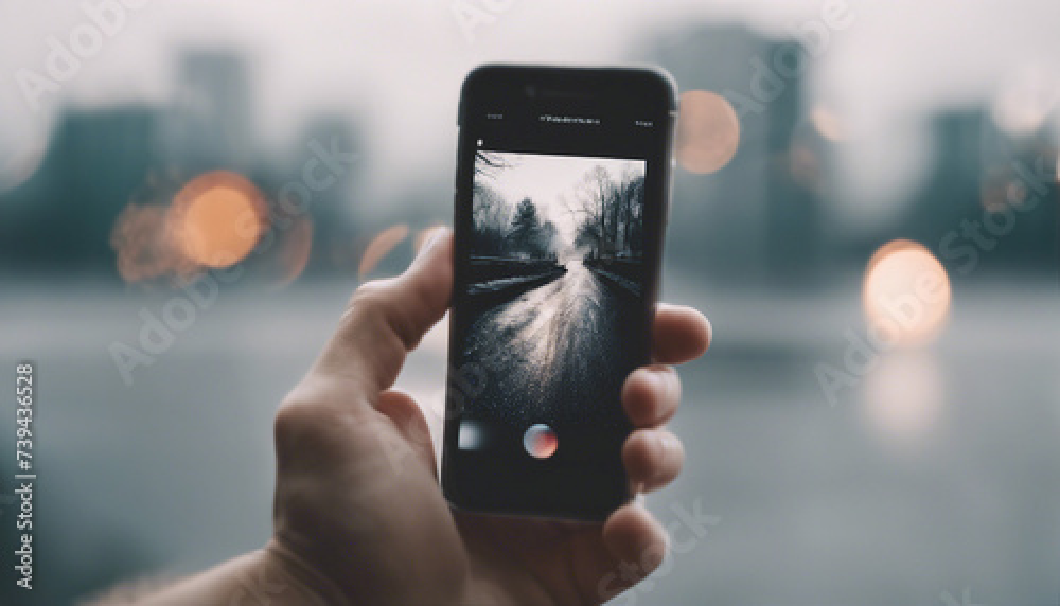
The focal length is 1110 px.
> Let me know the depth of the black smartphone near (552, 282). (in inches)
13.6 in
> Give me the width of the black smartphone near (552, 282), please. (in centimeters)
6.2 cm
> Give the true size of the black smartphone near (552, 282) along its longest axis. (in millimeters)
138 mm
